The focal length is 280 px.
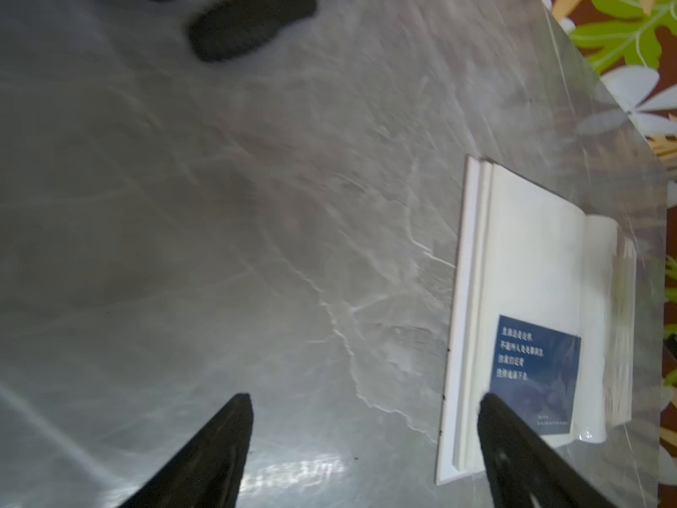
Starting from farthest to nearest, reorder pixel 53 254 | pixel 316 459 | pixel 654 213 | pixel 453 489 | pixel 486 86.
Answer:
pixel 654 213
pixel 486 86
pixel 453 489
pixel 316 459
pixel 53 254

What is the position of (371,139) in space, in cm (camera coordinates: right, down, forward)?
(2.3, -7.3, 19.1)

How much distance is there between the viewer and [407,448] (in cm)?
20.0

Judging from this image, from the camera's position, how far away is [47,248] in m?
0.122

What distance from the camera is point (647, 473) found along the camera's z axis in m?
0.429

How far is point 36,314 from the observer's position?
0.393 ft

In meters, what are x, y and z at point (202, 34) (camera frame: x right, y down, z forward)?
(-0.062, -0.095, 0.136)

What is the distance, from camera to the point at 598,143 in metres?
0.364

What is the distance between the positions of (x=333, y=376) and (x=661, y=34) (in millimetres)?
548

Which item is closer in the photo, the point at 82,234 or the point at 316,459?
the point at 82,234

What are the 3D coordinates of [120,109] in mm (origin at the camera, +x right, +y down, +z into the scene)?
(-94, -59, 132)

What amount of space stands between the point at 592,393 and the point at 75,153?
0.466 meters

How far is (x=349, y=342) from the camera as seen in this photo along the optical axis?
0.595 feet

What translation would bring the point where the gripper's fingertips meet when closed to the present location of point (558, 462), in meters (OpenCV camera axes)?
(0.042, -0.004, -0.034)

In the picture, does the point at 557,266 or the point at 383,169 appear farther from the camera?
the point at 557,266

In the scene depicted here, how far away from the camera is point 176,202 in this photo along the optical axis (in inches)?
5.55

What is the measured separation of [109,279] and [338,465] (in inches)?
6.07

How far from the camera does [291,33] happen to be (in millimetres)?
167

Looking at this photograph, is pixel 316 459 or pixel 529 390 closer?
pixel 316 459

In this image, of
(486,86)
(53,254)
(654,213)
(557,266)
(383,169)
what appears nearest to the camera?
(53,254)

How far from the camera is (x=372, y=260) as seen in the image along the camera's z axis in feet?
0.624

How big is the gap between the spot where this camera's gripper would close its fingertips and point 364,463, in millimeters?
118

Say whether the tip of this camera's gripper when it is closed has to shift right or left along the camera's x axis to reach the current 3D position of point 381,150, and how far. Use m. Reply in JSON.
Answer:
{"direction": "right", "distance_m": 0.022}

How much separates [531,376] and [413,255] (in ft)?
0.563

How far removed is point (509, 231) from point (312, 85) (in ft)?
0.654

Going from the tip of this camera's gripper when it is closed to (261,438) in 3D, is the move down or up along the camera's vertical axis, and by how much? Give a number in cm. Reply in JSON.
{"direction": "down", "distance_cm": 4.2}

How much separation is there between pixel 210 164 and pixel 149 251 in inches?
1.85
